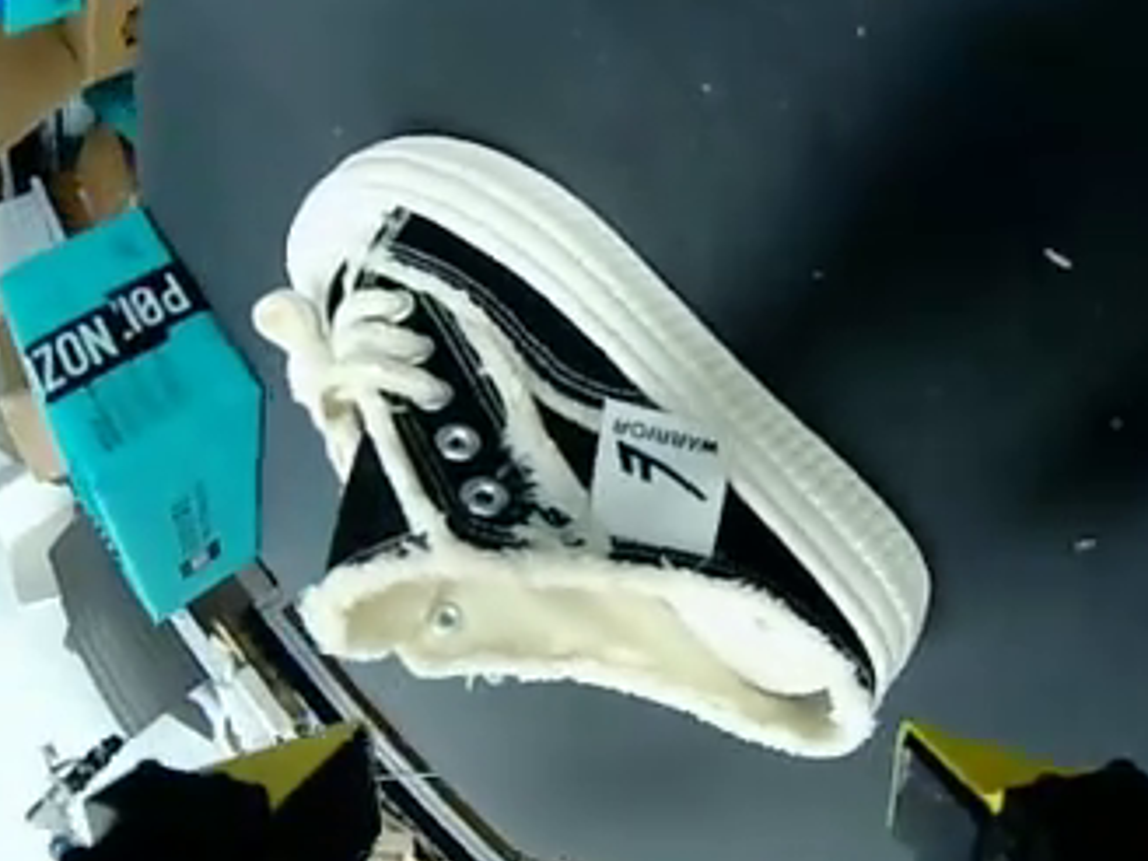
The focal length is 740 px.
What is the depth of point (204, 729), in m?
2.558
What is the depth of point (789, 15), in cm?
14.9
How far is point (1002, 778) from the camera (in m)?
0.075
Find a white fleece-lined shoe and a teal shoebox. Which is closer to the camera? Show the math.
White fleece-lined shoe: pixel (582, 491), depth ≈ 18.9 cm
Teal shoebox: pixel (152, 404), depth ≈ 43.3 cm
Compare the depths: 18.9 < 43.3
Answer: white fleece-lined shoe
